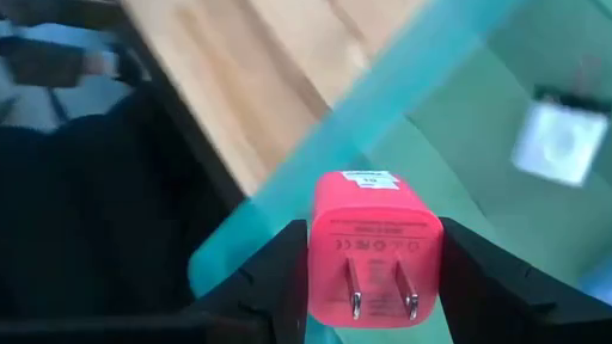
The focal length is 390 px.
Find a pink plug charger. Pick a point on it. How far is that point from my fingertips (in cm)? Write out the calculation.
Where the fingertips would meet: pixel (379, 232), depth ≈ 10.9 cm
Pink plug charger: pixel (377, 231), depth ≈ 9.7 cm
Ahead = object depth − fingertip depth = 9.7 − 10.9 = -1.2 cm
Right of the fingertips ≈ -0.2 cm
Down from the fingertips ≈ -0.2 cm
Total distance = √(ahead² + right² + down²) = √((-1.2)² + (-0.2)² + (-0.2)²) = 1.2 cm
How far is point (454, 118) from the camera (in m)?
0.199
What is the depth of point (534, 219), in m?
0.187
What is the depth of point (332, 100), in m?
0.235
